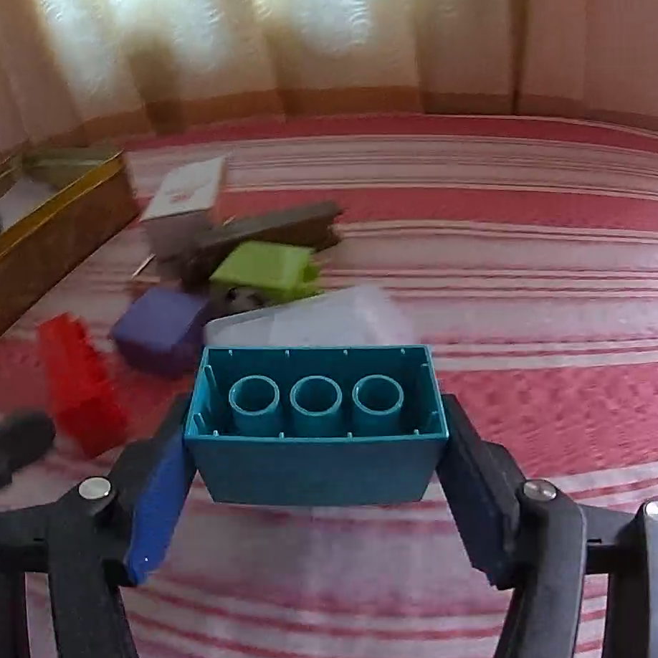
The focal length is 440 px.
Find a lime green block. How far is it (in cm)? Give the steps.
Location: (279, 270)
Edges: (220, 265), (317, 277)
Apparent size = √((317 - 220)² + (277 - 265)²) = 98 px
Physical size ≈ 4.5 cm
Depth = focal length · physical size / apparent size = 440 · 4.5 / 98 = 20.2 cm
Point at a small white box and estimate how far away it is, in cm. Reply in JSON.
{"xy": [183, 209], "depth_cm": 22.4}
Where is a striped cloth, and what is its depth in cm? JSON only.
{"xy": [617, 312], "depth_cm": 19.1}
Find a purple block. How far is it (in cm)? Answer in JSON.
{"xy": [159, 335], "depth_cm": 18.6}
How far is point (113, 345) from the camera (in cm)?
21.1
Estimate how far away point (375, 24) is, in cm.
38.1
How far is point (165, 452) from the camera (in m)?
0.087
